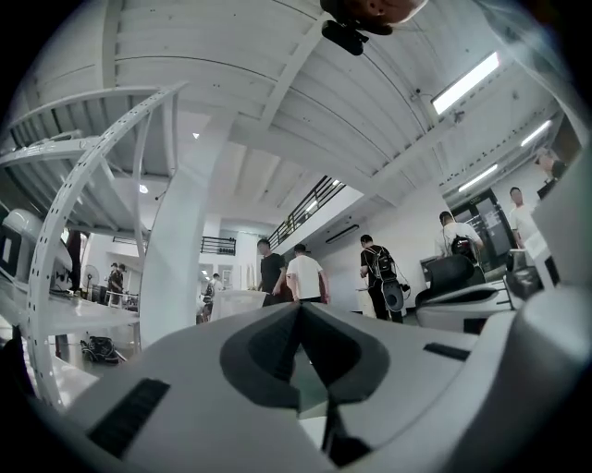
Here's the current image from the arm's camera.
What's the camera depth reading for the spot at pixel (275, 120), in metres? 1.34 metres.
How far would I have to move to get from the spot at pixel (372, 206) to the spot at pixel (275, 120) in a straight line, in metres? The distance is about 2.99 metres.
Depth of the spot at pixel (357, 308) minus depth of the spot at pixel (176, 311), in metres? Roughly 3.22 metres.
